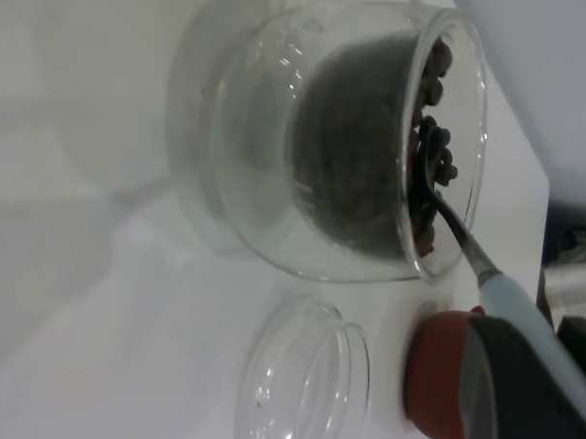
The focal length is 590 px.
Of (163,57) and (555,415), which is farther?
(163,57)

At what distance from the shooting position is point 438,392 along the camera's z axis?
1.254 ft

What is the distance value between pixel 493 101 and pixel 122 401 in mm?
476

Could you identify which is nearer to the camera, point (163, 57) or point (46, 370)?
point (46, 370)

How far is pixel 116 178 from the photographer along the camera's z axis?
0.183 meters

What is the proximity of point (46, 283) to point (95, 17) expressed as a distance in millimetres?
76

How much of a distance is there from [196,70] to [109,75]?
0.039 m

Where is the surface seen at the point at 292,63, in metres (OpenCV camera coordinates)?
(0.000, -0.065, 0.248)

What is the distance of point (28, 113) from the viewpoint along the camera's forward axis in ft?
0.516

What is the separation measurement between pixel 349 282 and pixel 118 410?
6.30 inches

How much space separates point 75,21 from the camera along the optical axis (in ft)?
0.548

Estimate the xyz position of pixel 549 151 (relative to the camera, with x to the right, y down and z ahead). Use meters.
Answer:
(0.330, -0.088, 0.769)

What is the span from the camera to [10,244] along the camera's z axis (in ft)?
0.512

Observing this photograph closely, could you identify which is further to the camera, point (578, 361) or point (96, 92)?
point (96, 92)

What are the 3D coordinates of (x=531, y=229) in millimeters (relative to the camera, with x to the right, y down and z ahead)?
(315, 14, 789)

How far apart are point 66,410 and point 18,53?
0.100 m

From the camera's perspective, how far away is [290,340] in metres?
0.276

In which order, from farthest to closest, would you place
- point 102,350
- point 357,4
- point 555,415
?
point 357,4 > point 102,350 > point 555,415

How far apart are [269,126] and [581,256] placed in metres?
1.210

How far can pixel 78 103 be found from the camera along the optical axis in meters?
0.170

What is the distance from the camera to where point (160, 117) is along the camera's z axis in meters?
0.197

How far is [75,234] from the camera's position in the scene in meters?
0.172

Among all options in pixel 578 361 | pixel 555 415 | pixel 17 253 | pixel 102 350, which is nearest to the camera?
pixel 555 415
